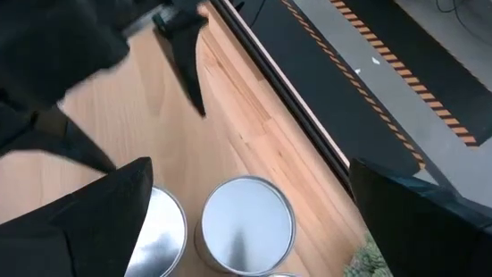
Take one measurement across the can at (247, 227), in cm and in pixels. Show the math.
True span: about 6.7 cm
Endpoints: (203, 210), (292, 246)
Apparent span = sqrt((292 - 203)^2 + (246 - 210)^2) = 96 px
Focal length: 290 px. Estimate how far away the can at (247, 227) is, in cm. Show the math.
Depth = focal length * true span / apparent span = 290 * 6.7 / 96 = 20.2 cm
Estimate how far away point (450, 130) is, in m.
1.639
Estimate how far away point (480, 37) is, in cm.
206.5
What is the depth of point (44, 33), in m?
0.106
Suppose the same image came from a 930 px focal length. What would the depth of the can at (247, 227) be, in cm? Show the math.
Depth = focal length * true span / apparent span = 930 * 6.7 / 96 = 64.9 cm
